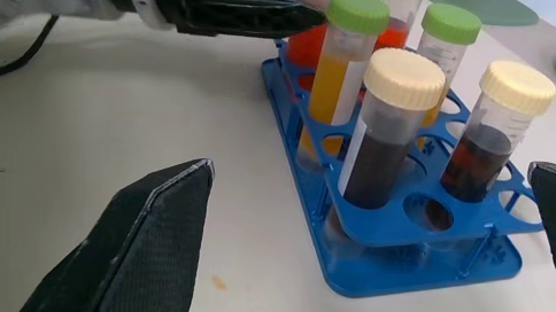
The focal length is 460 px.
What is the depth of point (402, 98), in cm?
18.4
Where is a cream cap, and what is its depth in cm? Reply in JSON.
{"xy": [401, 78], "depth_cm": 18.3}
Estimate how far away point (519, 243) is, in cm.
29.4
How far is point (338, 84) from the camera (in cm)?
25.4
